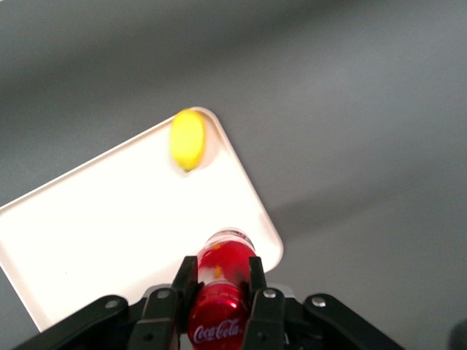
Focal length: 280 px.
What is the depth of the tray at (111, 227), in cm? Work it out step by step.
Real span ≈ 37.0 cm
Edges: (20, 298), (248, 178)
Apparent span = √((248 − 20)² + (298 − 178)²) = 258 px
Distance from the camera = focal length × real span / apparent span = 280 × 37.0 / 258 = 40.2 cm
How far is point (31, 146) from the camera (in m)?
0.40
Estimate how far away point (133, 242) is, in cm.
40.8
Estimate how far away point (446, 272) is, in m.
0.43
